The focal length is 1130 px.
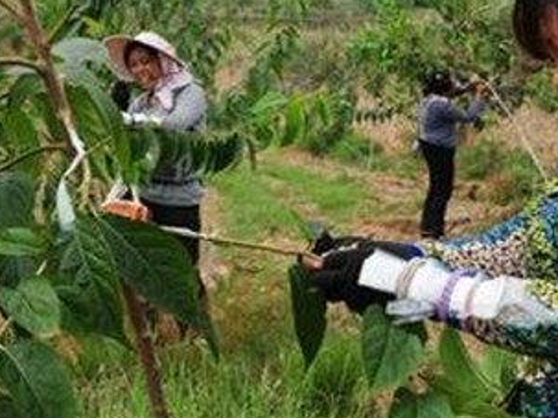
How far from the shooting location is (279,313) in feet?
14.3

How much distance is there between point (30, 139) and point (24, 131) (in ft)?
0.05

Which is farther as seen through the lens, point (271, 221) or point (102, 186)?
point (271, 221)

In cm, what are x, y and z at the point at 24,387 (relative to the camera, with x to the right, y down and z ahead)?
(-20, 14, 91)

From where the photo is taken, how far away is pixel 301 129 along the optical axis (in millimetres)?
2308

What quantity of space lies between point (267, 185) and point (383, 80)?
2.78 meters

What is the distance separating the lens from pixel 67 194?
3.22 ft

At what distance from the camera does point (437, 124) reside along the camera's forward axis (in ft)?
25.3

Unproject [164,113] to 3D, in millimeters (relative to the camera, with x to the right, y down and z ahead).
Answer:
(-425, -357, 4211)

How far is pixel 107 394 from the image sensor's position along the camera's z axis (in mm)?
3592

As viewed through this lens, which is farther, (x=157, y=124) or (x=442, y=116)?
(x=442, y=116)

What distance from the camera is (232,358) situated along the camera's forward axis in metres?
4.03

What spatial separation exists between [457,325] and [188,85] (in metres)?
3.17

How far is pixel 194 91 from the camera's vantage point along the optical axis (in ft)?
14.0

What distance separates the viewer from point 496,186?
10288mm

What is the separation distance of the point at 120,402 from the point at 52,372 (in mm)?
2691

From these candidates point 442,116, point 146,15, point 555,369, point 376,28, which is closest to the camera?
point 555,369

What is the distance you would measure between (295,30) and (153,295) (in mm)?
4518

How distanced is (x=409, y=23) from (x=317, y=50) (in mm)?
8875

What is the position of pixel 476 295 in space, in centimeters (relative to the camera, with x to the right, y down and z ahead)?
(22, 10, 124)

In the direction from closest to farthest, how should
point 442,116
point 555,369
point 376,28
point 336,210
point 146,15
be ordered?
point 555,369
point 146,15
point 442,116
point 336,210
point 376,28

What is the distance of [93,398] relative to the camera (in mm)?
3640

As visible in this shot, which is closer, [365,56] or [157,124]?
[157,124]
